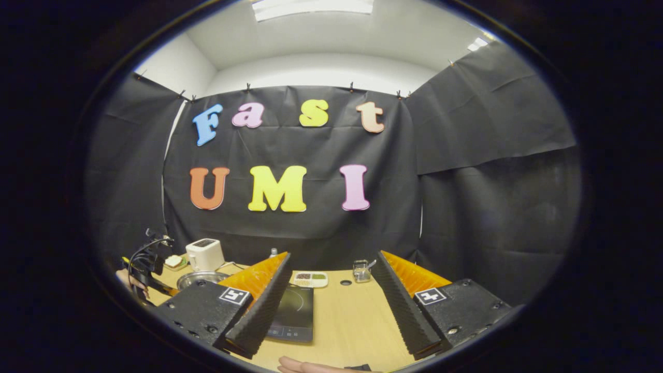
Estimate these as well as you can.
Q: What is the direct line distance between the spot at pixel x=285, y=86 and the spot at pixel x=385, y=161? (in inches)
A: 42.3
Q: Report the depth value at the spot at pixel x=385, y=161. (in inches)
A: 40.2
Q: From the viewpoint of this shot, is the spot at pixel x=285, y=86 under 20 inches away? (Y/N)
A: N
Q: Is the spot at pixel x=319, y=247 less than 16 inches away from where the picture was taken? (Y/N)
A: N
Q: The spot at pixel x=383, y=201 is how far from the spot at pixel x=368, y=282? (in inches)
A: 21.6
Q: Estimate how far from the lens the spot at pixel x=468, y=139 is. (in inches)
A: 22.3
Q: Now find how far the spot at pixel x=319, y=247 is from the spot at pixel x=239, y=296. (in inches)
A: 36.7
